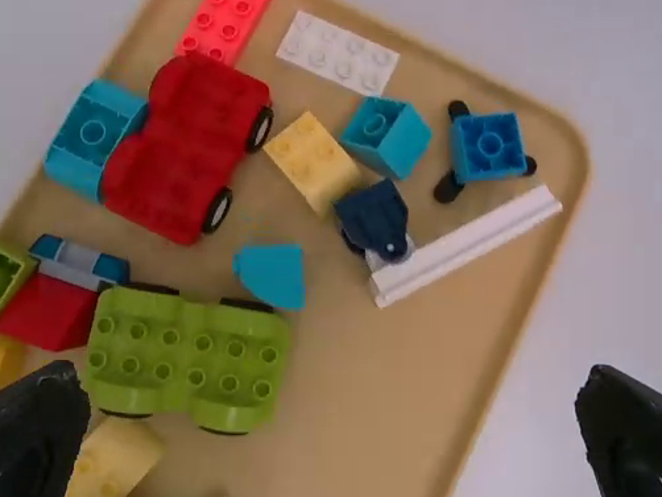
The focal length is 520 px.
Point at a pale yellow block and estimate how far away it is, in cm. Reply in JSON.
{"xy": [112, 466], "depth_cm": 24.0}
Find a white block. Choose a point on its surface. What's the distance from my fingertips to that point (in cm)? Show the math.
Where the fingertips would meet: at (330, 393), depth ≈ 9.5 cm
White block: at (338, 53), depth ≈ 29.4 cm
Forward = object depth - fingertip depth = 29.4 - 9.5 = 19.9 cm
Right of the fingertips ≈ 0.5 cm
Down from the fingertips ≈ -12.2 cm
Straight-line distance = √(forward² + right² + down²) = √(19.9² + 0.5² + (-12.2)²) = 23.3 cm
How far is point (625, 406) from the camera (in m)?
0.08
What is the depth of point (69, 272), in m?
0.26
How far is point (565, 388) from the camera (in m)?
0.27
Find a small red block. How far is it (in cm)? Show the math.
Location: (224, 15)
Edges: (201, 4), (252, 33)
Apparent size = √((252 - 201)² + (33 - 4)²) = 59 px
Real size ≈ 3.5 cm
Distance = focal length · real size / apparent size = 520 · 3.5 / 59 = 30.8 cm
